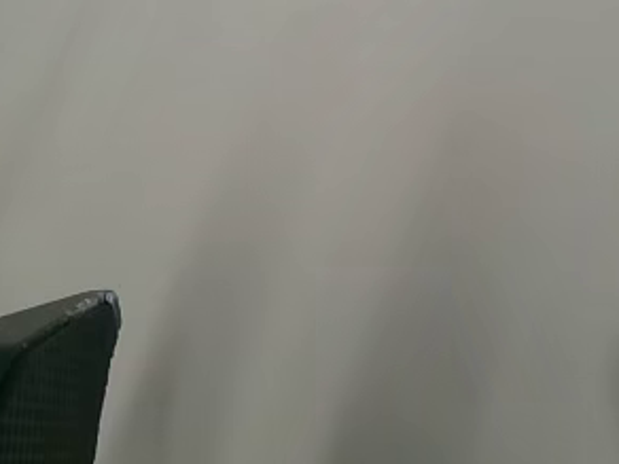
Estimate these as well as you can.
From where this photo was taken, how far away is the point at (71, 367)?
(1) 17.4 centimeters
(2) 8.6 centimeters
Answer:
2
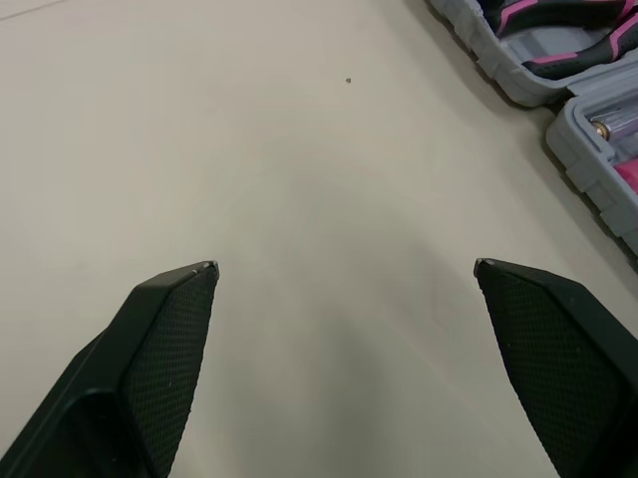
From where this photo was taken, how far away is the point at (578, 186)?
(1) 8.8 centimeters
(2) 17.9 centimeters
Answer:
2
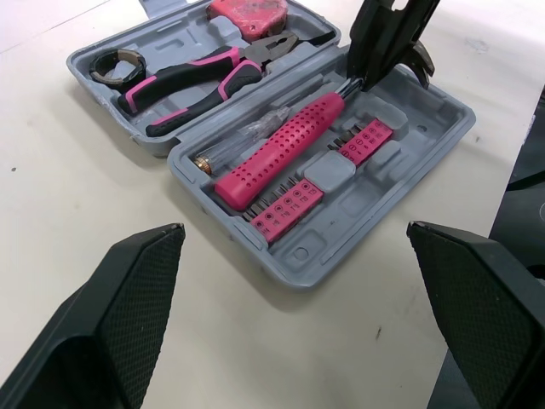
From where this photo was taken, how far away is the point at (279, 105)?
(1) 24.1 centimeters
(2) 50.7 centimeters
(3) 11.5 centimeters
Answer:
1
